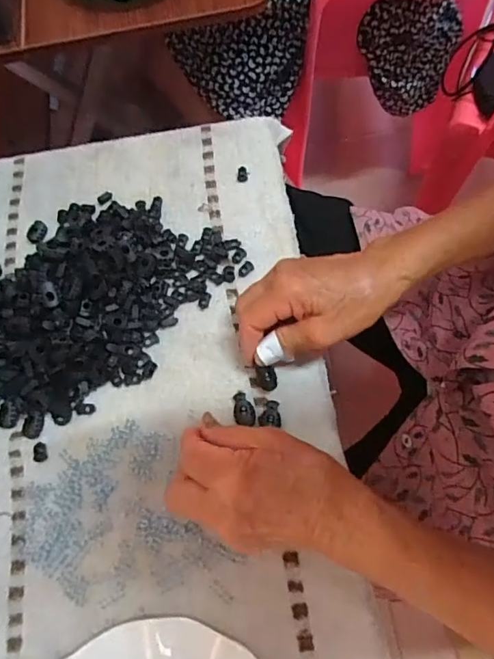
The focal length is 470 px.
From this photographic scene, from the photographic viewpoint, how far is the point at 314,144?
43.61 inches

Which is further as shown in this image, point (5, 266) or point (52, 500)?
point (5, 266)

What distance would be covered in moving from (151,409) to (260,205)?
0.218 metres

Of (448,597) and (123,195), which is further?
(123,195)

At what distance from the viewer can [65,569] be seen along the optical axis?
365mm

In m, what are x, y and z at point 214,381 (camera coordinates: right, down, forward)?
(-0.027, 0.043, 0.406)

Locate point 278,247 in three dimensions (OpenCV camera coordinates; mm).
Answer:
(30, -79, 442)

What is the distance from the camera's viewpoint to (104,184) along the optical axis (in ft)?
1.566

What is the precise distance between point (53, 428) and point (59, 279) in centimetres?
12.4

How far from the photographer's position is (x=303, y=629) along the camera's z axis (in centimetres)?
34.1

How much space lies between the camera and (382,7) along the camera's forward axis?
2.097 feet

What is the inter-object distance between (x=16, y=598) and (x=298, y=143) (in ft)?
2.472

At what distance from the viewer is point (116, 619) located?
35.0 cm

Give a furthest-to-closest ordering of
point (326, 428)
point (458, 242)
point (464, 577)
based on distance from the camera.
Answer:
1. point (326, 428)
2. point (458, 242)
3. point (464, 577)

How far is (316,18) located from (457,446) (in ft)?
1.966

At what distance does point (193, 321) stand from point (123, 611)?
0.224m

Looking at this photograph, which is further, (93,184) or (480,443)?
(93,184)

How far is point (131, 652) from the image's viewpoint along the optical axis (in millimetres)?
332

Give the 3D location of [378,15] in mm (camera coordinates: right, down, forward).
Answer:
(189, -453, 650)

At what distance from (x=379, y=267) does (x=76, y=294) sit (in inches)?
9.76

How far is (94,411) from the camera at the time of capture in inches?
15.90

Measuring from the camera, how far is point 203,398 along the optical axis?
0.401 m

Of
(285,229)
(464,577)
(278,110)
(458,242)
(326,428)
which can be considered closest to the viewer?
(464,577)
